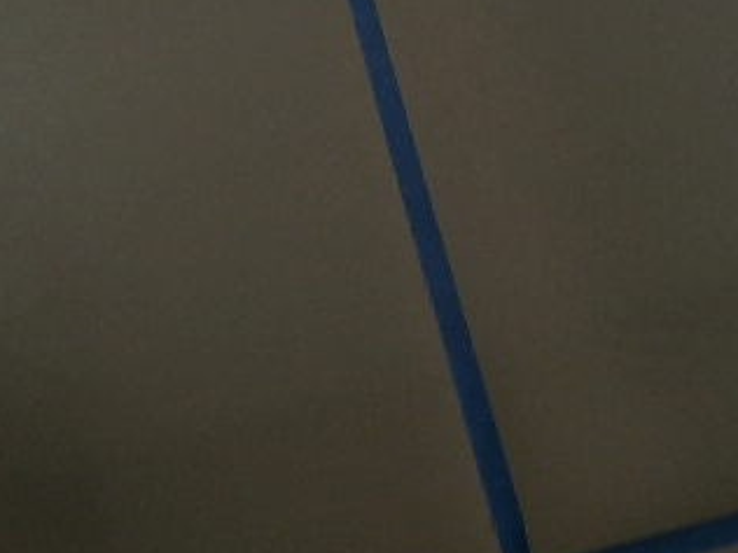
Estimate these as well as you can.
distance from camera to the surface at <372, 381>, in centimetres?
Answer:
37.7 cm.
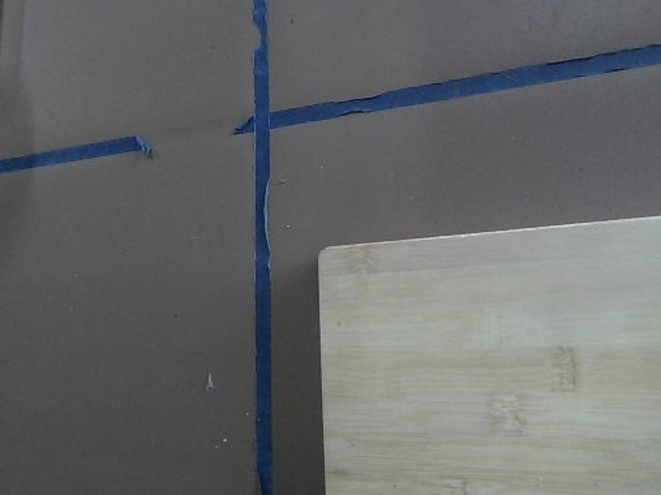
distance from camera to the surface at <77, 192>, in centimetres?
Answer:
40.8 cm.
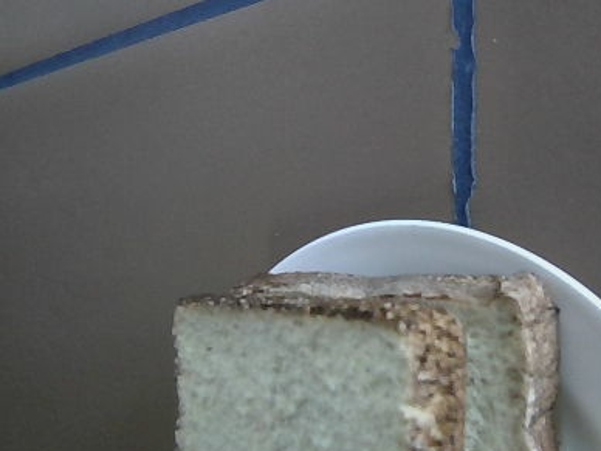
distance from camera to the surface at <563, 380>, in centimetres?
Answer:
20.2 cm.
